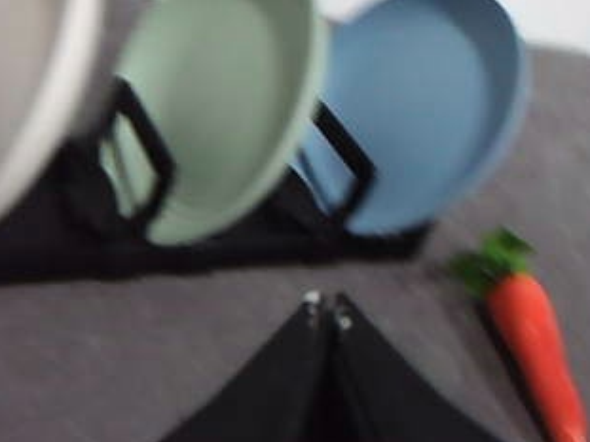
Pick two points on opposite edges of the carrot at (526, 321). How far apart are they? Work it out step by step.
Actual size ~ 14.5 cm
Endpoints: (483, 244), (587, 430)
Size in the image = sqrt((587 - 483)**2 + (430 - 244)**2) = 213 px
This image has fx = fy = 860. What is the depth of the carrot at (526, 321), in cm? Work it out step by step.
Distance from the camera = focal length * actual size / size in the image = 860 * 14.5 / 213 = 58.5 cm
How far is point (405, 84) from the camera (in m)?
0.627
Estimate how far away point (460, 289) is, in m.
0.619
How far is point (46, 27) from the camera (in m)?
0.459
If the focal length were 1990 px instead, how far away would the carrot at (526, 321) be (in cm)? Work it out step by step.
Distance from the camera = focal length * actual size / size in the image = 1990 * 14.5 / 213 = 135.5 cm
